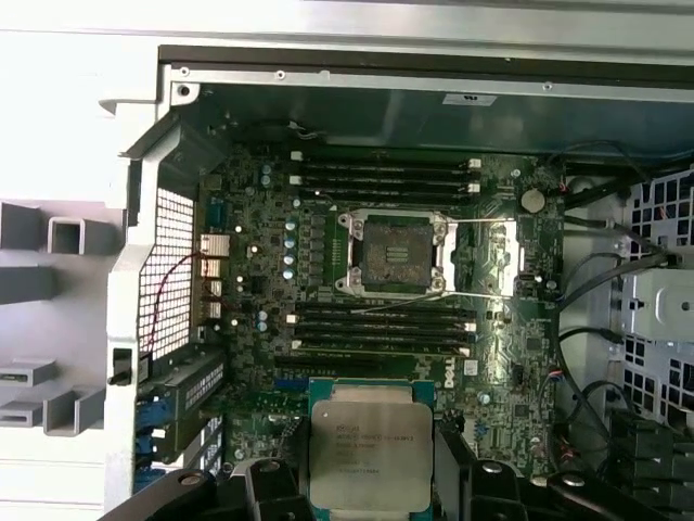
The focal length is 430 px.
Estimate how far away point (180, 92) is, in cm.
22.3
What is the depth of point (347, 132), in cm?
33.5
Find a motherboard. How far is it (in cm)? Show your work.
Pixel: (364, 263)
Opposite edges: (202, 301), (549, 316)
Span in pixels = √((549 − 202)² + (316 − 301)²) = 347 px
Physical span ≈ 29.6 cm
Depth = focal length × physical span / span in pixels = 430 × 29.6 / 347 = 36.7 cm
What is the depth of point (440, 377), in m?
0.372
